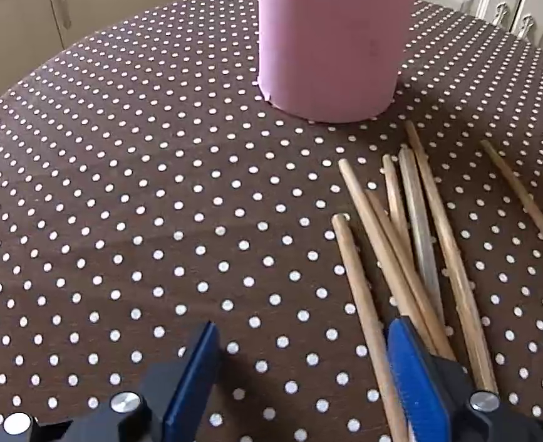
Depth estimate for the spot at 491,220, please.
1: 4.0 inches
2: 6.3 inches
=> 2
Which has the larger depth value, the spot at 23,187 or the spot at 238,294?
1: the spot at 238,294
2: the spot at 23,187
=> 2
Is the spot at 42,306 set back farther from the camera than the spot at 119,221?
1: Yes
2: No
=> 2
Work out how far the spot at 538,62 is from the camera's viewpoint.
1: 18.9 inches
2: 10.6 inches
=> 2
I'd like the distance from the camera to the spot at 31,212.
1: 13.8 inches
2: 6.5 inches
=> 2
